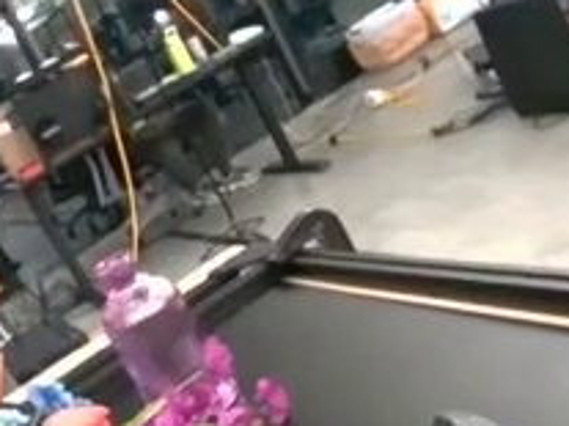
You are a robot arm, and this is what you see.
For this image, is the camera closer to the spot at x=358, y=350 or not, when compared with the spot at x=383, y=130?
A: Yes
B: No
A

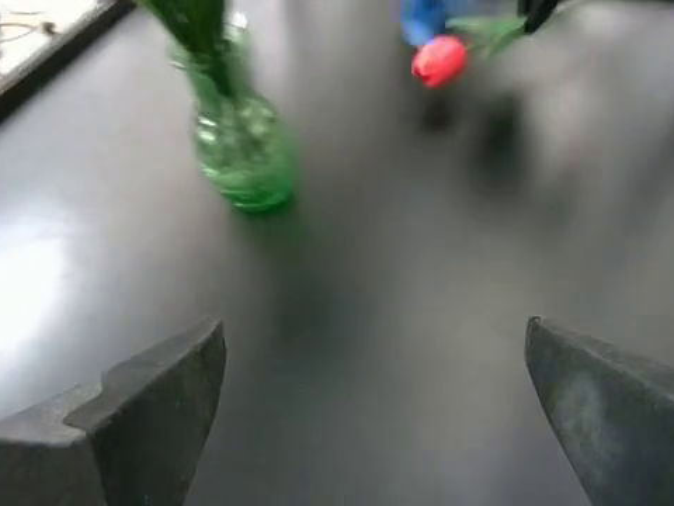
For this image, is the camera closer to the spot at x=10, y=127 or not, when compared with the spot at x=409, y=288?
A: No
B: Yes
A

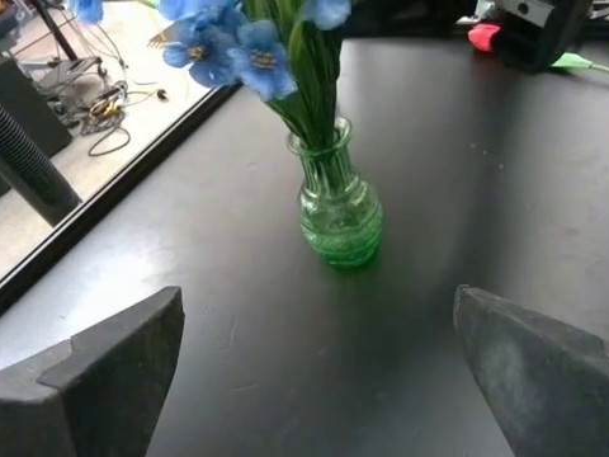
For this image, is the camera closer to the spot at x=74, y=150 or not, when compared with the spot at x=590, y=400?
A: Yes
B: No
B

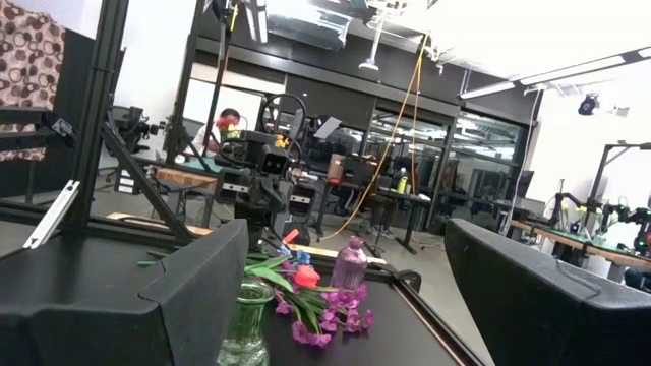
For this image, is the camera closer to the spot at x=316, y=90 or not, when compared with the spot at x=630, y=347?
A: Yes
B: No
B

